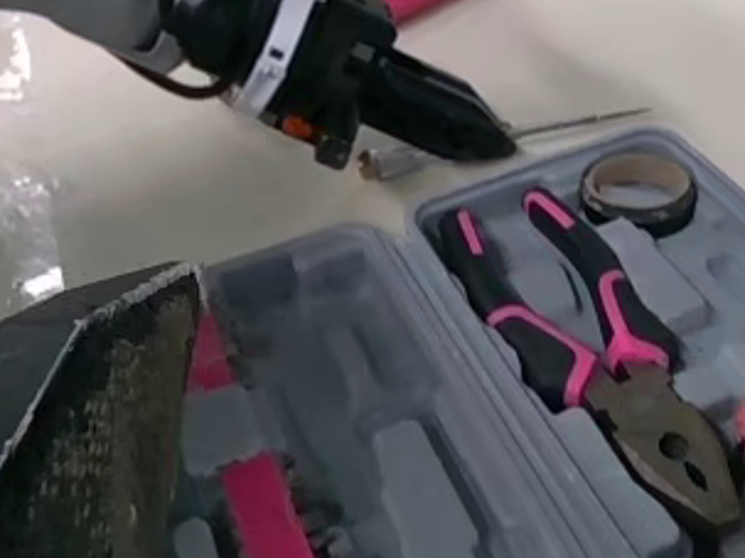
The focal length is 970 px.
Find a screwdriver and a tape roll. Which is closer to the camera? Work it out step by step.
Screwdriver: pixel (394, 161), depth: about 40.8 cm
Tape roll: pixel (618, 183), depth: about 37.0 cm
Compare the depths: 37.0 < 40.8
Closer: tape roll
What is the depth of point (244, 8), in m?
0.368
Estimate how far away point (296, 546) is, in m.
0.257
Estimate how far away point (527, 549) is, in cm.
25.4
